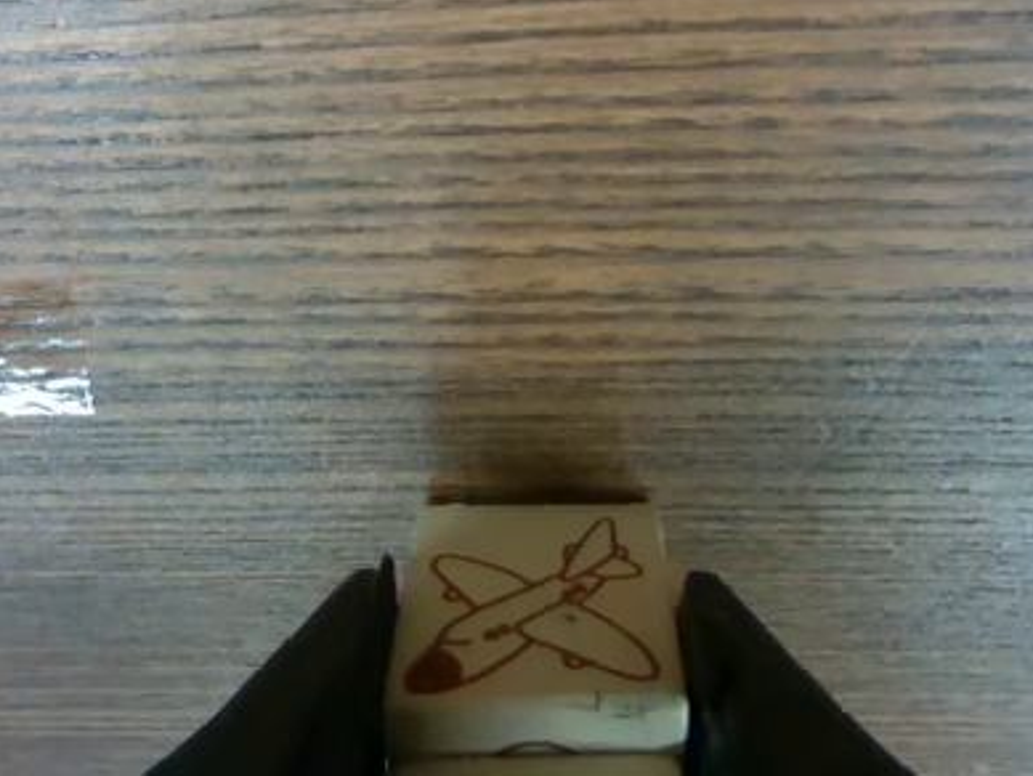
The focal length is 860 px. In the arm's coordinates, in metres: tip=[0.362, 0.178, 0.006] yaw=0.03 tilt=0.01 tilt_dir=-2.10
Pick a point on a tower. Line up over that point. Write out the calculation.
Tower: at (543, 633)
Spot straight below the gripper: (534, 611)
Gap right in the picture: about 0.001 m
Gap up in the picture: about 0.004 m
Picture right, in the arm's axes = (cos(yaw), sin(yaw)) = (cos(0.03), sin(0.03)) = (1.000, 0.030)
Picture up, in the arm's axes = (-sin(yaw), cos(yaw)) = (-0.030, 1.000)
Move = gap right * picture right + gap up * picture up = 0.001 * (1.000, 0.030) + 0.004 * (-0.030, 1.000) = (0.001, 0.004) m
New position = tip + move = (0.362, 0.178) + (0.001, 0.004) = (0.363, 0.182) m
Length of the move = sqrt(0.001^2 + 0.004^2) = 0.004 m
Lined up before moving (within 0.02 m)? 0.004 < 0.02, so yes
